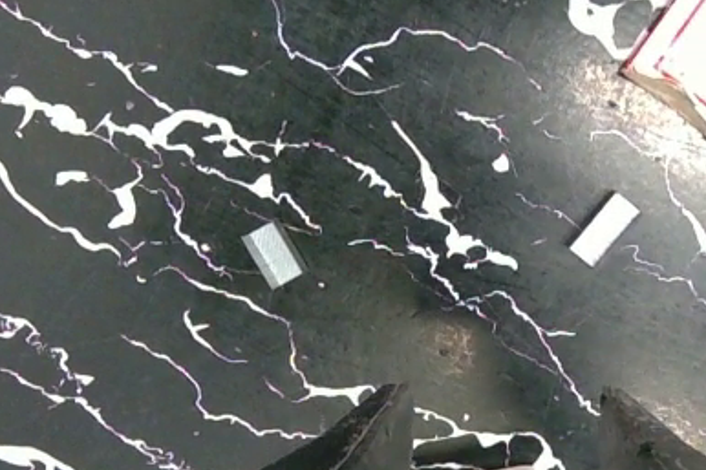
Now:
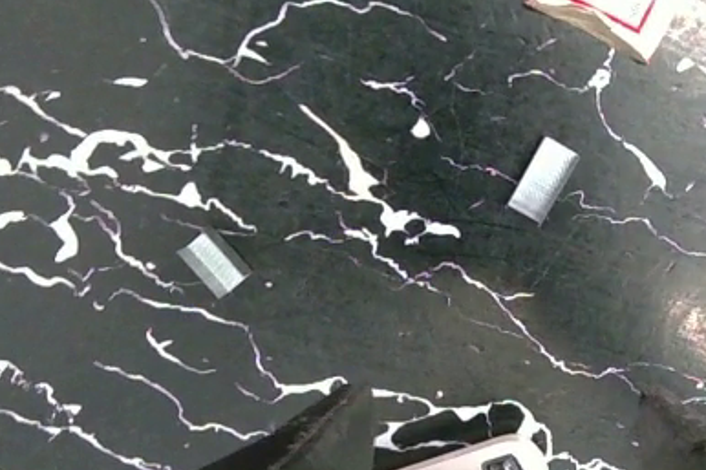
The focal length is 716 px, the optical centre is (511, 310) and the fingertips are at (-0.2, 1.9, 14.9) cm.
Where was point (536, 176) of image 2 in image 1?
[600, 226]
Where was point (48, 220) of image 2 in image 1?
[111, 185]
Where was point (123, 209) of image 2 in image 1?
[192, 188]
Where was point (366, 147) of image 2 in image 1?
[446, 171]
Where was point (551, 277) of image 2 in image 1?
[594, 320]
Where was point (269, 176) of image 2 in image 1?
[347, 182]
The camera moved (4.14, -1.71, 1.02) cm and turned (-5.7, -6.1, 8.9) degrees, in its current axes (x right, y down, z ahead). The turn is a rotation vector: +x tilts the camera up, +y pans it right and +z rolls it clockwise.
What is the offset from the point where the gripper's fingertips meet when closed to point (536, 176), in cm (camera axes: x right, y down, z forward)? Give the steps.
In image 1: (600, 226)
Lens distortion: small
With the camera's turn undone = (600, 226) rotated by (5.7, 6.1, -8.9) degrees = (660, 131)
Disparity in x = 660 − 536 = 124 px
Pixels from centre = 660 − 511 = 149 px
Depth = (focal length × move right − pixels from centre × move ahead) ÷ disparity = (716 × 4.14 − 149 × 1.02) ÷ 124 = (2964.24 − 151.98) ÷ 124 = 2812.26 ÷ 124 = 22.7 cm
Right of the camera = (x − centre x) × depth ÷ focal length = (536 − 511) × 22.7 ÷ 716 = 0.8 cm
Down from the camera = (y − centre y) × depth ÷ focal length = (176 − 310) × 22.7 ÷ 716 = -4.2 cm
From the fingertips = (right, down, depth) − fingertips = (0.8, -4.2, 22.7) − (-0.2, 1.9, 14.9) = (1.0, -6.1, 7.8) cm
If I closed now, would that point be between the fingertips? no
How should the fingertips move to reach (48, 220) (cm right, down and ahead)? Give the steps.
In image 1: (111, 185)
Lens distortion: small
With the camera's turn undone = (111, 185) rotated by (5.7, 6.1, -8.9) degrees = (180, 175)
Disparity in x = 180 − 48 = 132 px
Pixels from centre = 180 − 511 = -331 px
Depth = (focal length × move right − pixels from centre × move ahead) ÷ disparity = (716 × 4.14 − (-331) × 1.02) ÷ 132 = (2964.24 − (-337.62)) ÷ 132 = 3301.86 ÷ 132 = 25.0 cm
Right of the camera ≈ -16.4 cm
Down from the camera ≈ -3.2 cm
From the fingertips = (right, down, depth) − fingertips = (-16.4, -3.2, 25.0) − (-0.2, 1.9, 14.9) = (-16.2, -5.1, 10.1) cm
If I closed now, would that point be between the fingertips? no
